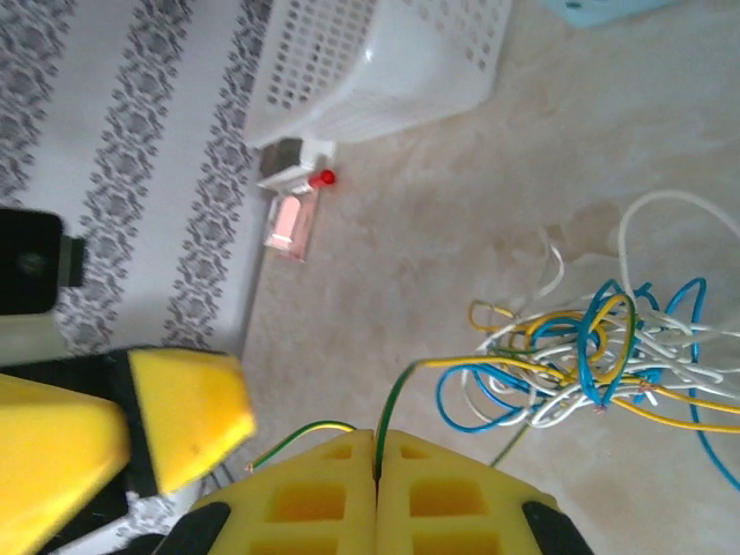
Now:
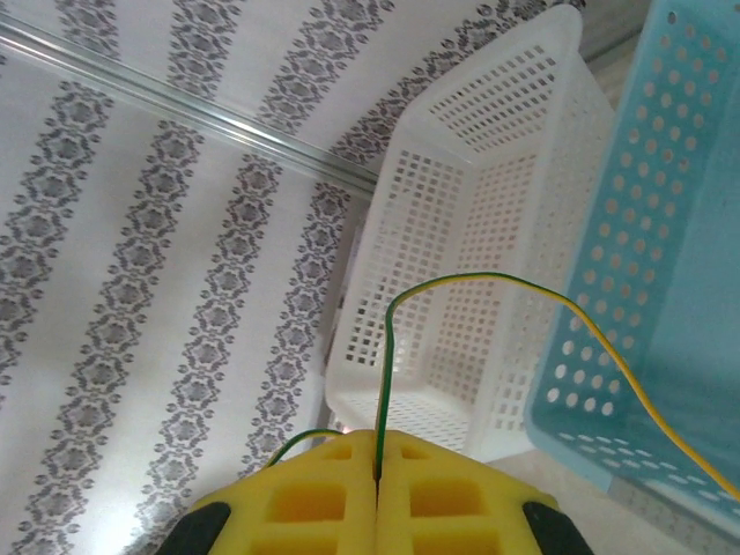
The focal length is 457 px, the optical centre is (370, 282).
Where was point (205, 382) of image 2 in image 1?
[124, 196]
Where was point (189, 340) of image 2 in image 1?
[101, 146]
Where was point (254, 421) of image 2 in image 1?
[185, 244]
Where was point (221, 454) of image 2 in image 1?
[149, 278]
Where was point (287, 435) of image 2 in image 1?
[224, 262]
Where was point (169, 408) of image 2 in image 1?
[83, 221]
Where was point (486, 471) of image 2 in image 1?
on the gripper
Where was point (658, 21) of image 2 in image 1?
out of view
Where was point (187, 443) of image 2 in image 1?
[108, 262]
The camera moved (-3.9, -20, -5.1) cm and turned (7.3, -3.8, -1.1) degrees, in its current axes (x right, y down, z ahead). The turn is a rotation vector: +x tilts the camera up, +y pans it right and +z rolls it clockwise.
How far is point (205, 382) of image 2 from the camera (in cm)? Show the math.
Same point in image 1: (124, 196)
Lens distortion: small
Without the rotation = (124, 196) rotated by (-7.3, 3.8, 1.1) degrees = (166, 253)
Shift in y = 253 − 382 = -129 px
Pixels from centre = 253 − 282 = -29 px
Depth = (focal length × move down − pixels from centre × move ahead) ÷ shift = (457 × (-20) − (-29) × (-5.1)) ÷ (-129) = (-9140 − 147.9) ÷ (-129) = -9287.9 ÷ (-129) = 72.0 cm
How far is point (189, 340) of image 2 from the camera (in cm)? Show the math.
Same point in image 1: (101, 146)
Lens distortion: small
Without the rotation = (101, 146) rotated by (-7.3, 3.8, 1.1) degrees = (149, 206)
Shift in y = 206 − 340 = -134 px
Pixels from centre = 206 − 282 = -76 px
Depth = (focal length × move down − pixels from centre × move ahead) ÷ shift = (457 × (-20) − (-76) × (-5.1)) ÷ (-134) = (-9140 − 387.6) ÷ (-134) = -9527.6 ÷ (-134) = 71.1 cm
